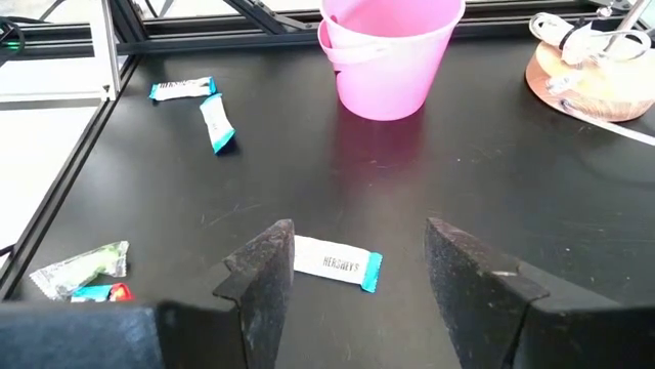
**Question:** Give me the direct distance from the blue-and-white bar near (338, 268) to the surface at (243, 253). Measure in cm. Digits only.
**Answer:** 21.5

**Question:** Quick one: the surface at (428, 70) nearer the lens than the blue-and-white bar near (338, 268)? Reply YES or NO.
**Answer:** NO.

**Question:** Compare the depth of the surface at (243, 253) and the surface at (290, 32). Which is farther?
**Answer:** surface at (290, 32)

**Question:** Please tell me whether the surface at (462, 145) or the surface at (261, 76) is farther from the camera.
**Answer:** surface at (261, 76)

